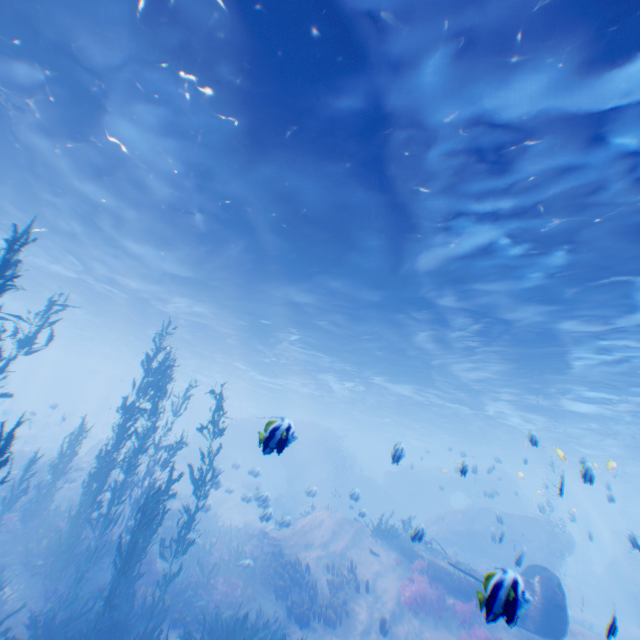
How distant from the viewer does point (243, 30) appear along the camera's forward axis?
6.20m

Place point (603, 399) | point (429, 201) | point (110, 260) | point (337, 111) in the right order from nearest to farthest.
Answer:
point (337, 111)
point (429, 201)
point (110, 260)
point (603, 399)

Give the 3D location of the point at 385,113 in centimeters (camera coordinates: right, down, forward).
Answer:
(143, -450, 697)

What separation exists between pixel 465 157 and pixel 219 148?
6401mm

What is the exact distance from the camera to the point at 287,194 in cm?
982

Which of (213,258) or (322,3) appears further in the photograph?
(213,258)

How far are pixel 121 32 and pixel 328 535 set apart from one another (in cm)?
1886

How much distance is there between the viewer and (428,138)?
7246mm

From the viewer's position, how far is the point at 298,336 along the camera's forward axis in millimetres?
21031

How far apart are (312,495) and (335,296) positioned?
992cm

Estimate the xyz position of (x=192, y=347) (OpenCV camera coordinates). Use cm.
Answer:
(-1226, 264, 3077)

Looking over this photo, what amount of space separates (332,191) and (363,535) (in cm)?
1567

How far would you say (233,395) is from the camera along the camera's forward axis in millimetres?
55750

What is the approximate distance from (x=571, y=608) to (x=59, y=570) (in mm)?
35797

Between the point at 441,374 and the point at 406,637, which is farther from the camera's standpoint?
the point at 441,374

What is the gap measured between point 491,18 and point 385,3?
5.75ft

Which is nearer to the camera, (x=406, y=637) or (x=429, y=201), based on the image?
(x=429, y=201)

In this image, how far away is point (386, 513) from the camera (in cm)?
3356

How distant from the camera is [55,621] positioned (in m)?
8.08

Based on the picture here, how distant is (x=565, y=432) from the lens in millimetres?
26859

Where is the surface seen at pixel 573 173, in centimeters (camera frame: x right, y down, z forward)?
(570, -329, 719)

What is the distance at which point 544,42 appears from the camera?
5340mm

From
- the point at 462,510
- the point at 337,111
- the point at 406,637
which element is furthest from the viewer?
the point at 462,510
